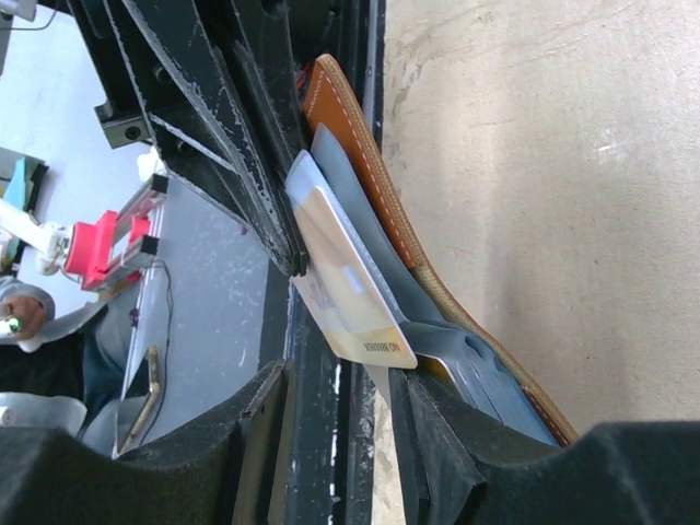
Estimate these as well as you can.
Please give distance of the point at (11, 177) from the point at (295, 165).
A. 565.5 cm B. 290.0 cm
B
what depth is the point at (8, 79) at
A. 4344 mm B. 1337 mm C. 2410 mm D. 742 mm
C
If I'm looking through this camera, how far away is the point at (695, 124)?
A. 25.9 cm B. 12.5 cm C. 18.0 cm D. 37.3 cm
C
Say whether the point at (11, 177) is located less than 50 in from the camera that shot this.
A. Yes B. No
B
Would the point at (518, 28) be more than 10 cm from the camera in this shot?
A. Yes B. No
A
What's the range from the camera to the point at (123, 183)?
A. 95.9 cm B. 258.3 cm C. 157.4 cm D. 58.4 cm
B
